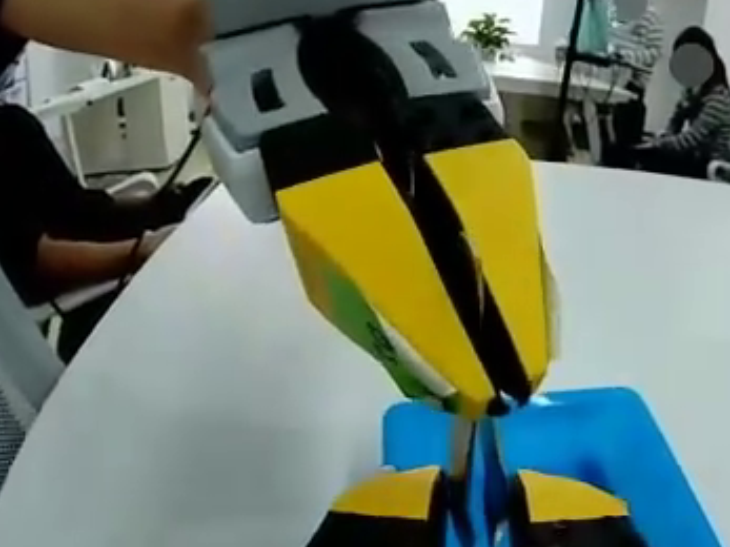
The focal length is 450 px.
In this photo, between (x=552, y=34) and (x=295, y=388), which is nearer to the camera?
(x=295, y=388)

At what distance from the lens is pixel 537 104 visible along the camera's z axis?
245.6 cm

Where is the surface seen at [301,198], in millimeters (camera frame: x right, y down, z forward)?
(-11, -13, 77)

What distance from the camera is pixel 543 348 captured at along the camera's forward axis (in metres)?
0.063

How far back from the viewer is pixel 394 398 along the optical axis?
0.257 meters

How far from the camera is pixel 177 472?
21.4 centimetres

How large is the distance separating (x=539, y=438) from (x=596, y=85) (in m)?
2.153

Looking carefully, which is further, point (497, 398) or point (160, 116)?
point (160, 116)

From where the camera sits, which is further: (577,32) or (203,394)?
(577,32)

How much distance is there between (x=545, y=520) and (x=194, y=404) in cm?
23.2

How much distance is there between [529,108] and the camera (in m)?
2.539

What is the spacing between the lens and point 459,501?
3.66 inches

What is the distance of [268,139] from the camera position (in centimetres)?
9.2

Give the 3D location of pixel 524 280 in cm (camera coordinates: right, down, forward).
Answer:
(2.5, 0.1, 6.7)

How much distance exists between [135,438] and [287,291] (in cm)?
17.2

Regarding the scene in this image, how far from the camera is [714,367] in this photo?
24.5 cm

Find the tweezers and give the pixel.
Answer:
(463,476)

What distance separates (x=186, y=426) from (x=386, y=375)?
0.427 feet
